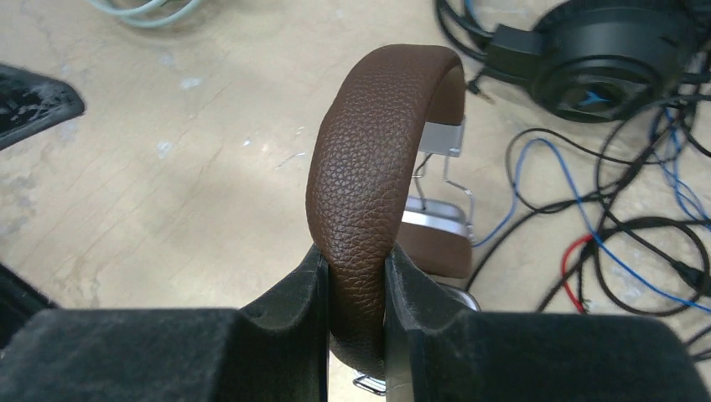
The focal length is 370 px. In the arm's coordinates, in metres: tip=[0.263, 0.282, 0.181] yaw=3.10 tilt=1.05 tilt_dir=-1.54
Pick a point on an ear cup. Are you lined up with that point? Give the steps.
Ear cup: pixel (549, 24)
Where the gripper would land, going straight down: (358, 244)
Gap right in the picture ≈ 0.122 m
Gap up in the picture ≈ 0.158 m
Picture right, in the arm's axes = (cos(yaw), sin(yaw)) = (cos(3.10), sin(3.10)) = (-0.999, 0.042)
Picture up, in the arm's axes = (-sin(yaw), cos(yaw)) = (-0.042, -0.999)
Move = gap right × picture right + gap up × picture up = 0.122 × (-0.999, 0.042) + 0.158 × (-0.042, -0.999) = (-0.129, -0.153) m
New position = tip + move = (0.263, 0.282) + (-0.129, -0.153) = (0.134, 0.129) m
Distance to move = √((-0.129)² + (-0.153)²) = 0.200 m
Lined up (within 0.02 m)? 0.200 ≥ 0.02, so no
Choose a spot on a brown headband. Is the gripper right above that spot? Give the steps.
Brown headband: pixel (401, 91)
Where the gripper would land, going straight down: (358, 244)
Gap right in the picture ≈ 0.019 m
Gap up in the picture ≈ 0.046 m
Picture right, in the arm's axes = (cos(yaw), sin(yaw)) = (cos(3.10), sin(3.10)) = (-0.999, 0.042)
Picture up, in the arm's axes = (-sin(yaw), cos(yaw)) = (-0.042, -0.999)
Move = gap right × picture right + gap up × picture up = 0.019 × (-0.999, 0.042) + 0.046 × (-0.042, -0.999) = (-0.021, -0.045) m
New position = tip + move = (0.263, 0.282) + (-0.021, -0.045) = (0.242, 0.237) m
Distance to move = √((-0.021)² + (-0.045)²) = 0.050 m
Lined up (within 0.02 m)? 0.050 ≥ 0.02, so no
